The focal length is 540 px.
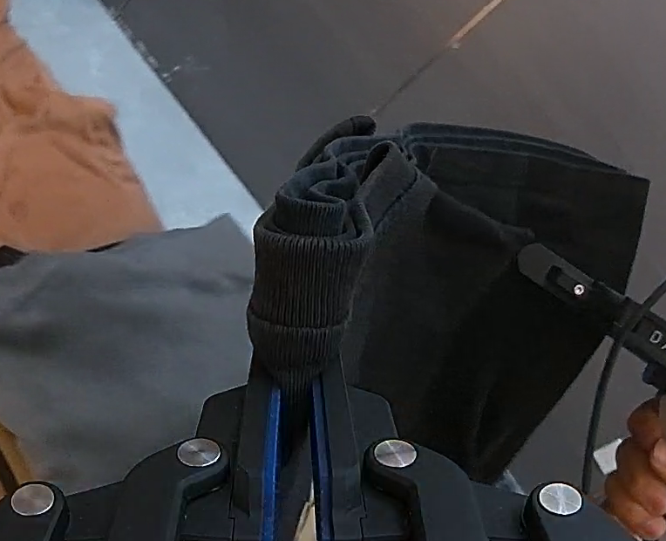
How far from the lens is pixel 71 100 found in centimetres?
42.8

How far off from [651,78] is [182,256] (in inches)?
37.49

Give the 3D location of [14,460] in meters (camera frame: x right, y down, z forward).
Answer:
(-0.163, 0.105, 0.235)

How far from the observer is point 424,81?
1045mm

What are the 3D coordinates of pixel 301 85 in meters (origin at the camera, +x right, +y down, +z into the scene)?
(-0.068, -0.408, 1.142)

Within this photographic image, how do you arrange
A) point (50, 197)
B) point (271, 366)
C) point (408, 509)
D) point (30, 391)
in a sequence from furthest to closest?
1. point (50, 197)
2. point (30, 391)
3. point (271, 366)
4. point (408, 509)

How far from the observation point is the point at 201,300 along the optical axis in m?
0.371

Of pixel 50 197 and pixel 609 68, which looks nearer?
pixel 50 197

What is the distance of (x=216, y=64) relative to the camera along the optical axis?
3.930 ft

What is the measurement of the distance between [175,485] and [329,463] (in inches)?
0.97

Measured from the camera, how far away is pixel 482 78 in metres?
0.999

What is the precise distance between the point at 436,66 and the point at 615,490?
3.144 ft

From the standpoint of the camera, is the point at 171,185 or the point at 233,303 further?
the point at 171,185

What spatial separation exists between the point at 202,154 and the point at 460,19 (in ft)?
2.213

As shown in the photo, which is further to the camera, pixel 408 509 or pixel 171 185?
pixel 171 185

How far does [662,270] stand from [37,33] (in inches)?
58.42

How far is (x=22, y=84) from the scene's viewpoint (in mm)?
402

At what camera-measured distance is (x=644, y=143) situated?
3.049 ft

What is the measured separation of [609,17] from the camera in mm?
857

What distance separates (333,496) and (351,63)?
3.642 feet

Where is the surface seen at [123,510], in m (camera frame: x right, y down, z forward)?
(-0.028, 0.034, 0.066)

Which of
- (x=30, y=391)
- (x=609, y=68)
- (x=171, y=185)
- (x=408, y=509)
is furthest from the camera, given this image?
(x=171, y=185)

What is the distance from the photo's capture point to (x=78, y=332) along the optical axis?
11.31 inches
